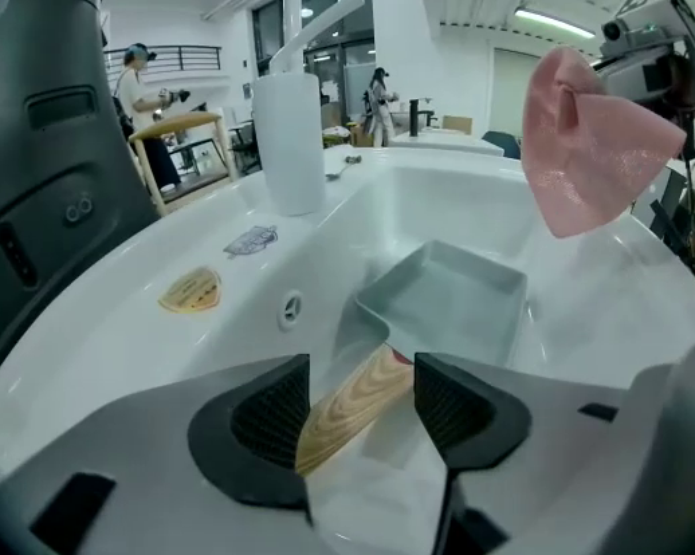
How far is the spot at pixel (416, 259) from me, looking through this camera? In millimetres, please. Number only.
308
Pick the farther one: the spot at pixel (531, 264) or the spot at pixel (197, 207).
spot at pixel (531, 264)
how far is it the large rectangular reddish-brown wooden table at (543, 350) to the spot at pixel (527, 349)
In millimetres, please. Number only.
Can't see any large rectangular reddish-brown wooden table
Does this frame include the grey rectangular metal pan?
Yes
